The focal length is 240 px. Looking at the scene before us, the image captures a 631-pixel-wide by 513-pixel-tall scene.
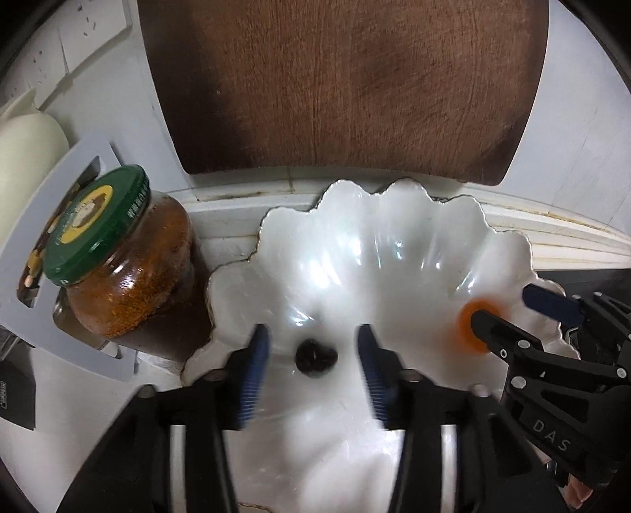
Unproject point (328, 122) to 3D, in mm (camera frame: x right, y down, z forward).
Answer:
(10, -93, 135)

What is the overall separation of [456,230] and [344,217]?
107mm

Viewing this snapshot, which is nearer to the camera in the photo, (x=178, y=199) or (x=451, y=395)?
(x=451, y=395)

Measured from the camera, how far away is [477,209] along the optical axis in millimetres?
178

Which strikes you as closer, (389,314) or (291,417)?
(291,417)

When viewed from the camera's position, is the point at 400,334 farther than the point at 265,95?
Yes

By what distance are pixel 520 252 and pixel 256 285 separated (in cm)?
22.5

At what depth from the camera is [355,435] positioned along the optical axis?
141 millimetres

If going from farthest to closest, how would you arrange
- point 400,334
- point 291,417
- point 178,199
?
point 178,199, point 400,334, point 291,417

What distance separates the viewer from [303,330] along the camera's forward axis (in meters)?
0.18

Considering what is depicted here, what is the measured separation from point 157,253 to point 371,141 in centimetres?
14.7

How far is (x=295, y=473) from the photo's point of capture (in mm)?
112

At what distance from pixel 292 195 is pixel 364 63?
0.14m

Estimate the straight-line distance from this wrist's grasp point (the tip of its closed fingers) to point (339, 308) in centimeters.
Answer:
6.8

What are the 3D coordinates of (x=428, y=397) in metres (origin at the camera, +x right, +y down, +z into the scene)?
(0.037, 0.042, 0.064)

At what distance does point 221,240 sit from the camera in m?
0.25

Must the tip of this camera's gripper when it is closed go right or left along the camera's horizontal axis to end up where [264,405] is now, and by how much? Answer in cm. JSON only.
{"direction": "left", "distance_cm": 3.2}

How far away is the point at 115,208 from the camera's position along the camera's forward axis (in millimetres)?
82

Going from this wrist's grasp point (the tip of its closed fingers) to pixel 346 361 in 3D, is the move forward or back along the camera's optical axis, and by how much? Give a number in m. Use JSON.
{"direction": "forward", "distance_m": 0.043}

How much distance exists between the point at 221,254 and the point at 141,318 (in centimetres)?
15.0

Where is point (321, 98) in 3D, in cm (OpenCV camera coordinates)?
(0.5, -10.3, 12.2)

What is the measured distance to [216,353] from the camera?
13.0 centimetres

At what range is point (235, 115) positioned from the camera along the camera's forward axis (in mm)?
130

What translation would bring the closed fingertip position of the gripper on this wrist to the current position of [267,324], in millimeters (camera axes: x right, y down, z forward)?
(-32, 5, 37)

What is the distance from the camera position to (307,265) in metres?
0.19

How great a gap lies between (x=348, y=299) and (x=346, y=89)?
156 millimetres

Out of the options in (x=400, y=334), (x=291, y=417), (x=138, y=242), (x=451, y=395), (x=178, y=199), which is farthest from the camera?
(x=178, y=199)
